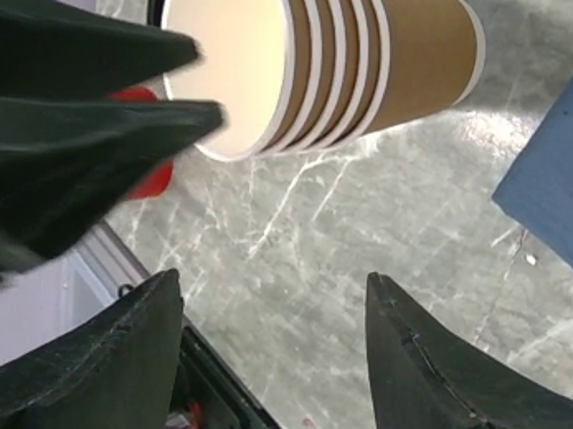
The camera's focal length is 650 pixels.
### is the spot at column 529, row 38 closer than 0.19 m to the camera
no

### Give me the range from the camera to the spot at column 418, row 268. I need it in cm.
38.6

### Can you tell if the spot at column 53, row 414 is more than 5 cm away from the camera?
yes

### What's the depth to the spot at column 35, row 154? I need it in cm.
17.3

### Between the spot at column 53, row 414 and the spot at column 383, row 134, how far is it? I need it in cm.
33.3

